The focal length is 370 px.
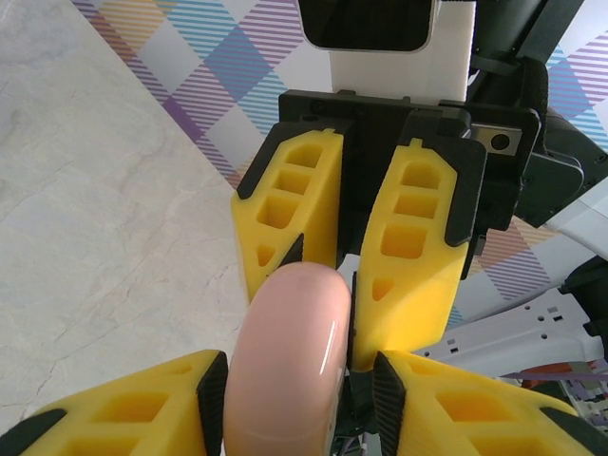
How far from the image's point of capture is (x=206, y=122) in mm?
682

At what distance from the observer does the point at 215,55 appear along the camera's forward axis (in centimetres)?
62.8

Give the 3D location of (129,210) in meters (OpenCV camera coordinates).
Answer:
(-0.199, -0.022, 0.438)

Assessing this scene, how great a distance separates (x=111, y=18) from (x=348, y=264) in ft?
2.016

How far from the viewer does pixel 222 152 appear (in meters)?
0.703

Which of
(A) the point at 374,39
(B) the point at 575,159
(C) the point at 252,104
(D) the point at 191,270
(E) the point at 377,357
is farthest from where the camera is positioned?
(C) the point at 252,104

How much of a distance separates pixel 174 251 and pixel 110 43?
0.441m

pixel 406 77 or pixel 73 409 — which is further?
pixel 406 77

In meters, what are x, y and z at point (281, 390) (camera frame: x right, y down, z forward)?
(-0.003, 0.030, 0.070)

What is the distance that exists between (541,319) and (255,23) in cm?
57.4

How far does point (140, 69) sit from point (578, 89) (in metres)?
0.697

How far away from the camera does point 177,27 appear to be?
619 mm

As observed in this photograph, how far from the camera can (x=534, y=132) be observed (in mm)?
128

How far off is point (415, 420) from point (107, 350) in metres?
0.339

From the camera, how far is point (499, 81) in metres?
0.202

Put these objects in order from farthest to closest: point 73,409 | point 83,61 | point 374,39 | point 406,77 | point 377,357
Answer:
point 83,61 > point 406,77 > point 374,39 > point 377,357 > point 73,409

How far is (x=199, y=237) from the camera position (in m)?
0.510

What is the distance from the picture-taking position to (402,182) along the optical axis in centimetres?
10.7

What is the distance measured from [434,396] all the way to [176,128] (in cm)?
61.5

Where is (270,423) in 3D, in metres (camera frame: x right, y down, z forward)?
(-0.005, 0.036, 0.069)

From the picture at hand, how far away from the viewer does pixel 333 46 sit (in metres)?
0.125

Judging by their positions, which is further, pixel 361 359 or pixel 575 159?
pixel 575 159

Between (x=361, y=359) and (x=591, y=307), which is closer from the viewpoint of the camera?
(x=361, y=359)
